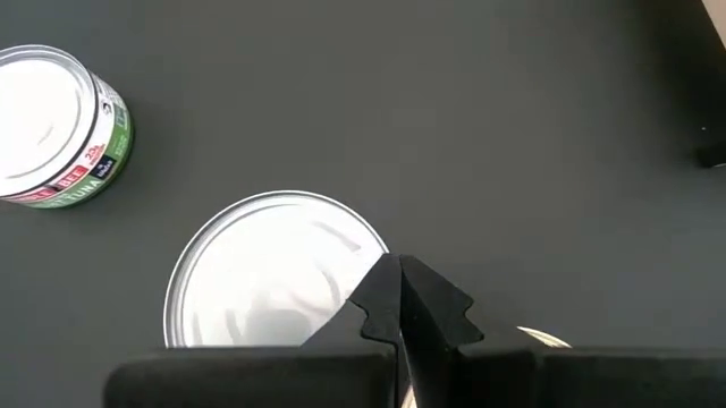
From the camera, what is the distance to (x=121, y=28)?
24.1 cm

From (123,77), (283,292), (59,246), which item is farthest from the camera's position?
(123,77)

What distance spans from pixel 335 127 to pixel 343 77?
33 mm

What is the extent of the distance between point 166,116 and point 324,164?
0.342 feet

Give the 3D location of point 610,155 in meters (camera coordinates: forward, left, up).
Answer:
(0.205, -0.140, 0.029)

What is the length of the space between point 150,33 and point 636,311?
0.33 meters

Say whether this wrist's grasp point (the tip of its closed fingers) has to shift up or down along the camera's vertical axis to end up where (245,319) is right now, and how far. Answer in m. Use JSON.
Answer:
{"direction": "down", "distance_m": 0.022}

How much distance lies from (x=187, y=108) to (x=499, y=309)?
21.4 cm

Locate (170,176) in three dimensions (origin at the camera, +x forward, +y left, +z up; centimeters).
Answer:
(21.4, 11.2, 1.8)

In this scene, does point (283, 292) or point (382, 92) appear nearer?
point (283, 292)

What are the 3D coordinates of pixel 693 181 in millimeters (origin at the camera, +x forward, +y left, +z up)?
(199, -181, 14)

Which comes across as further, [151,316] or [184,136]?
[184,136]

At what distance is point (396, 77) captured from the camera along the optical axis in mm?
223

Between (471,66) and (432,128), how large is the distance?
4.8cm

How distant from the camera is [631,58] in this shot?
0.22m

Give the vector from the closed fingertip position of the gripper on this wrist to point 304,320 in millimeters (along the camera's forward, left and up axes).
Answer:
(21, 31, -22)

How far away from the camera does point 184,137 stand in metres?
0.22

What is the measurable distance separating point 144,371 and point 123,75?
26.0cm

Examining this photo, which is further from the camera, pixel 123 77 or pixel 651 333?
pixel 123 77

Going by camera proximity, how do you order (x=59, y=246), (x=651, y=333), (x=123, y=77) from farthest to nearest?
(x=123, y=77) > (x=59, y=246) > (x=651, y=333)

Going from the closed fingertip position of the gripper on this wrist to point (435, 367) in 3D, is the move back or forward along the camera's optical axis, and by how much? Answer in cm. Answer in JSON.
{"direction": "back", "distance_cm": 4.1}

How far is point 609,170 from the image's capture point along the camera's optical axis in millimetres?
203

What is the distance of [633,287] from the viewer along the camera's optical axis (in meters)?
0.19

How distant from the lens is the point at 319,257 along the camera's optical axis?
135 millimetres

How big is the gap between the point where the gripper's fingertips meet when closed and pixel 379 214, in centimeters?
9.5

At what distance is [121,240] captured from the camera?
20.6 centimetres

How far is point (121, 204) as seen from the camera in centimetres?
21.1
